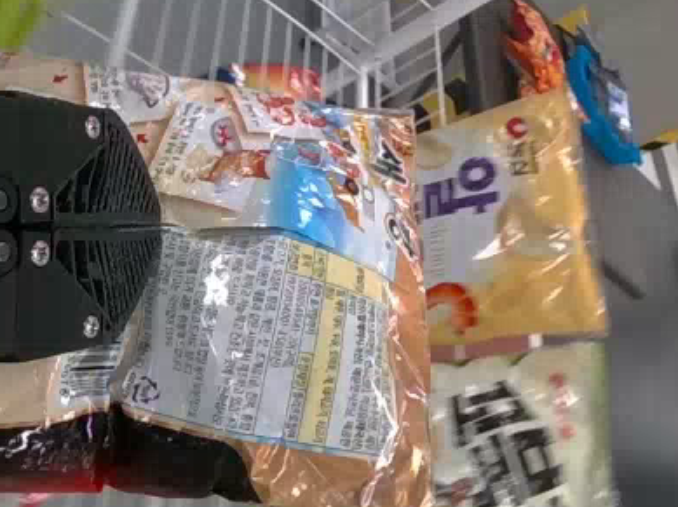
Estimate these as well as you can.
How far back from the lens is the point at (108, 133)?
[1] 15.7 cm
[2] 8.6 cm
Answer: [1] 15.7 cm
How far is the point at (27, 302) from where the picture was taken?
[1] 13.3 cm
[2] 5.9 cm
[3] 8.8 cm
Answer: [1] 13.3 cm
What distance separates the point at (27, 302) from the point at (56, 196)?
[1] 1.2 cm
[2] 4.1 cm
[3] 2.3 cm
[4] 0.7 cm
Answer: [3] 2.3 cm
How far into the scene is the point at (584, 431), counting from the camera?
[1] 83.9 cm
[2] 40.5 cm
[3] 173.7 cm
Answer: [2] 40.5 cm
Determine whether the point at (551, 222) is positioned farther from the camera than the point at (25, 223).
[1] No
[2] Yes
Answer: [2] Yes
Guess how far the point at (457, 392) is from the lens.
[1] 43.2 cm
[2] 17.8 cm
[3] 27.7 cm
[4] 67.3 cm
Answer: [1] 43.2 cm
